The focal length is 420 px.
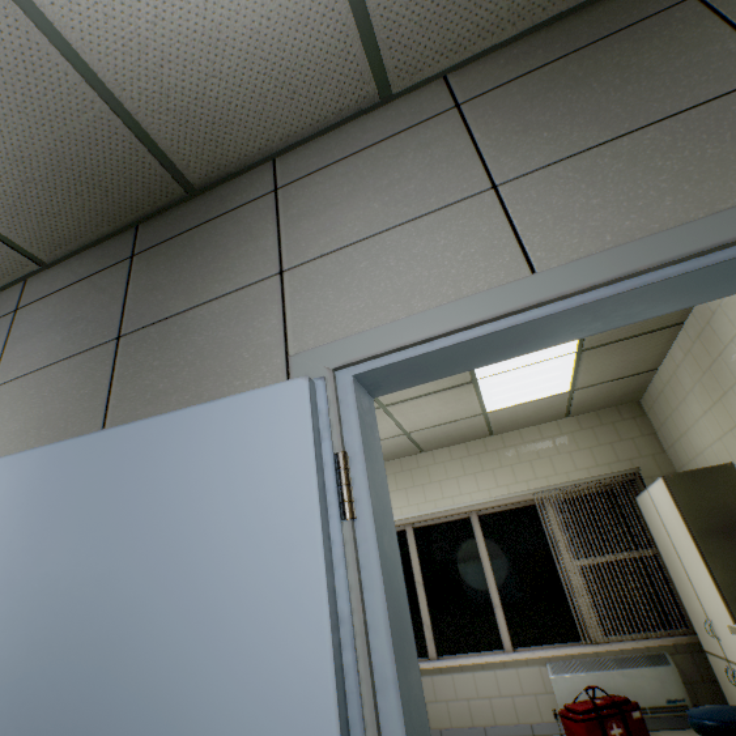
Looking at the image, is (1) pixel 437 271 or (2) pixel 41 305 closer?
(1) pixel 437 271

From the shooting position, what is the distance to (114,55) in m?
1.50

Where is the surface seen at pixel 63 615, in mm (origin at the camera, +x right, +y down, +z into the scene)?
(-825, 667, 1084)

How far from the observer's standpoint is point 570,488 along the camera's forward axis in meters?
5.31

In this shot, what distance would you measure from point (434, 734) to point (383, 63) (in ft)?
20.6

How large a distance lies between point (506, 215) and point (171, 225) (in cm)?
157

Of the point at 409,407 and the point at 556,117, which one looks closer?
the point at 556,117

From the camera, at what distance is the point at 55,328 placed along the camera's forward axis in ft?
6.54

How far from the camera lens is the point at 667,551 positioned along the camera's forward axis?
440cm

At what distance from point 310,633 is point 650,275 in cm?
121

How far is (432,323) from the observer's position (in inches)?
49.3

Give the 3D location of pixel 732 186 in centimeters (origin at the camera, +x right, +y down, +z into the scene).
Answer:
(96, -48, 115)

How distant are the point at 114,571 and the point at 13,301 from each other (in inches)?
77.6

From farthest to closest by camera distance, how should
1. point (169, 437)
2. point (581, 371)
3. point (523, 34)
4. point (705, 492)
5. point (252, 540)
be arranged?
point (581, 371), point (705, 492), point (523, 34), point (169, 437), point (252, 540)

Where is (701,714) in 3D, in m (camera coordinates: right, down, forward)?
(2.10, 2.19, 2.73)

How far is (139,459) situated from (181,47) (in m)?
1.48

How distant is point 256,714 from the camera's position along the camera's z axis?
877 mm

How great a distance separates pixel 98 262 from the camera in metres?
2.12

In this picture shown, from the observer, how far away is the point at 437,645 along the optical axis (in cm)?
533

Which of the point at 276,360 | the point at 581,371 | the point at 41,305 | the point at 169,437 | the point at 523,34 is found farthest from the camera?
the point at 581,371

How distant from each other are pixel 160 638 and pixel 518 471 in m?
5.41

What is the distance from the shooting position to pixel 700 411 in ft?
13.6

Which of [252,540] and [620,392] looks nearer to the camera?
[252,540]
